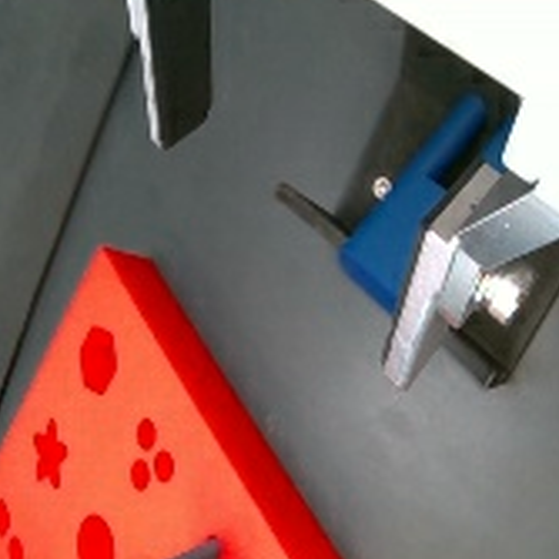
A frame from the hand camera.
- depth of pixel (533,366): 27.2 centimeters.
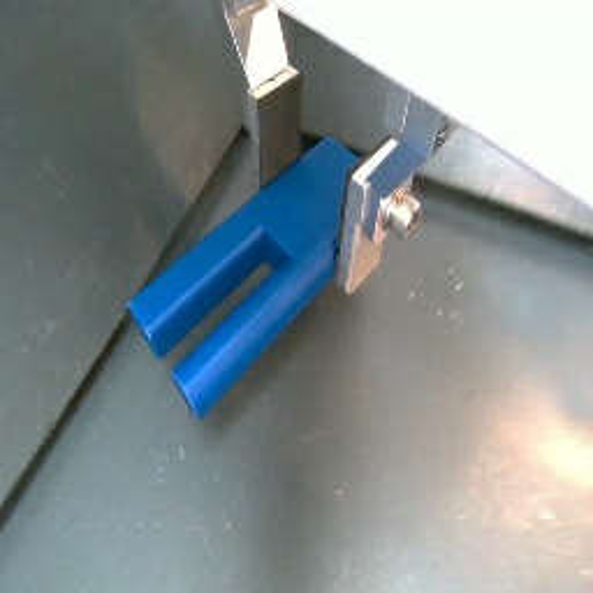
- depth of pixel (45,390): 12.8 centimeters.
